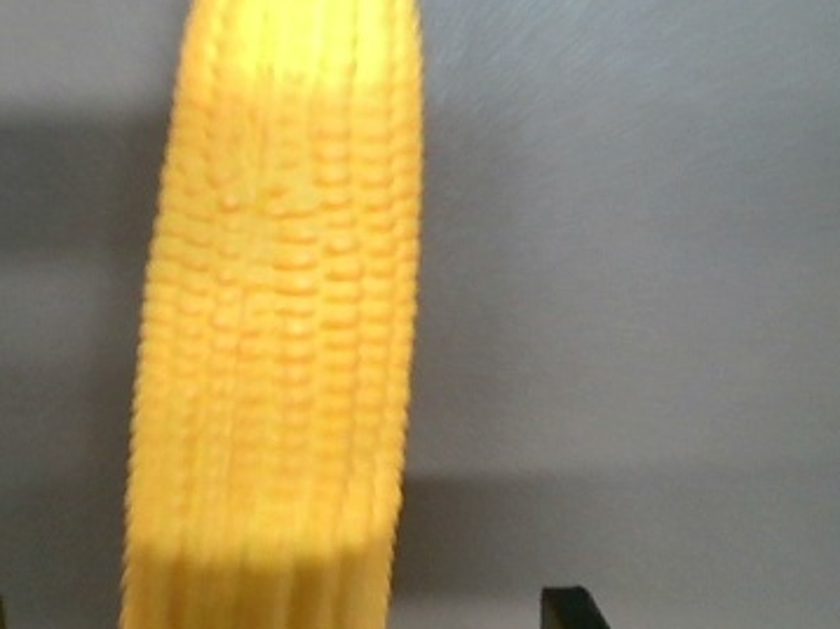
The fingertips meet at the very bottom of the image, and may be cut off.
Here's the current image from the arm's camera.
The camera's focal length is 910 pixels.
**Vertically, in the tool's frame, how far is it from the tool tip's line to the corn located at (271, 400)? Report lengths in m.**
0.040m up

